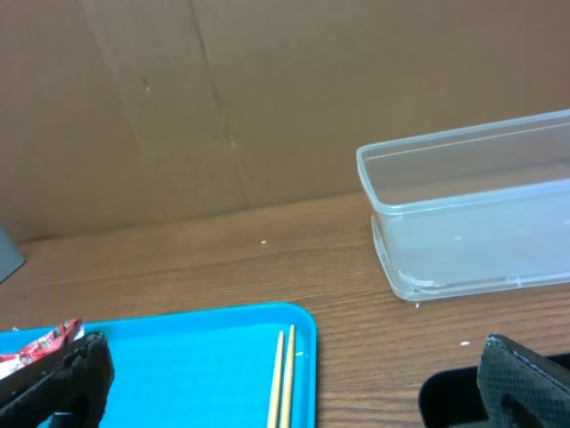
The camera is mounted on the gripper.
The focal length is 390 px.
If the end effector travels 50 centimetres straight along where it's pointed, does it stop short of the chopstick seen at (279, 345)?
No.
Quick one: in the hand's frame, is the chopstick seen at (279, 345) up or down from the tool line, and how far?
Down: 18.3 centimetres.
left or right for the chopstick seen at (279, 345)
Left.
